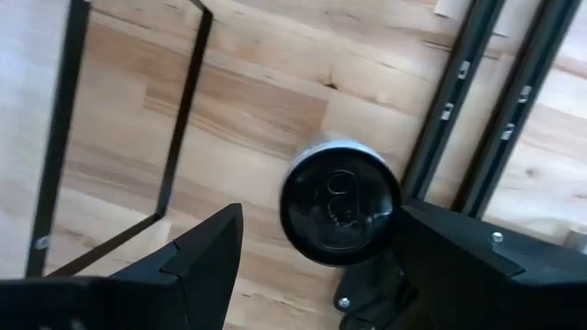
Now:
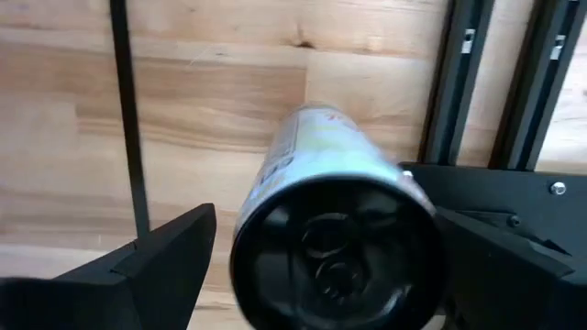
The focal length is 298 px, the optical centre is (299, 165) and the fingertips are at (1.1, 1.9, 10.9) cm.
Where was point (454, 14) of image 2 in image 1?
[441, 91]
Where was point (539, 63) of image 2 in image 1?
[494, 140]
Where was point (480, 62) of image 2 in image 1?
[453, 129]
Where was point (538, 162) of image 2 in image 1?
[485, 215]
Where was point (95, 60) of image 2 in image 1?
[174, 58]
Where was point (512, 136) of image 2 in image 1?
[468, 190]
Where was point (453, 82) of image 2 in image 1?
[431, 139]
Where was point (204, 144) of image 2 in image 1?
[235, 139]
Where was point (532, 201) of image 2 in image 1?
[475, 239]
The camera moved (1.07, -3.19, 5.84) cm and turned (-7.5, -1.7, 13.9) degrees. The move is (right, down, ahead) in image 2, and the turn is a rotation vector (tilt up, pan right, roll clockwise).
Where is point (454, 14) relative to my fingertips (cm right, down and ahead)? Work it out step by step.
Same point in image 1: (441, 91)
Lens distortion: small
With the camera's turn undone = (441, 91) rotated by (7.5, 1.7, -13.9) degrees = (431, 11)
Parallax in x = 431 - 454 = -23 px
Pixels from centre = 431 - 299 = 132 px
Depth = (focal length × move right - pixels from centre × move ahead) / parallax = (298 × 1.07 - 132 × 5.84) / (-23) = (318.86 - 770.88) / (-23) = -452.02 / (-23) = 19.7 cm
Right of the camera ≈ 10.4 cm
Down from the camera ≈ -10.2 cm
From the fingertips = (right, down, depth) - fingertips = (10.4, -10.2, 19.7) - (1.1, 1.9, 10.9) = (9.3, -12.1, 8.8) cm
Would closing now pinch that exact spot? no
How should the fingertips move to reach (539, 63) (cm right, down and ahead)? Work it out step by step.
Same point in image 1: (494, 140)
Lens distortion: small
With the camera's turn undone = (494, 140) rotated by (7.5, 1.7, -13.9) degrees = (496, 49)
Parallax in x = 496 - 539 = -43 px
Pixels from centre = 496 - 299 = 197 px
Depth = (focal length × move right - pixels from centre × move ahead) / parallax = (298 × 1.07 - 197 × 5.84) / (-43) = (318.86 - 1150.48) / (-43) = -831.62 / (-43) = 19.3 cm
Right of the camera ≈ 15.8 cm
Down from the camera ≈ -6.7 cm
From the fingertips = (right, down, depth) - fingertips = (15.8, -6.7, 19.3) - (1.1, 1.9, 10.9) = (14.7, -8.6, 8.4) cm
Would closing now pinch that exact spot? no
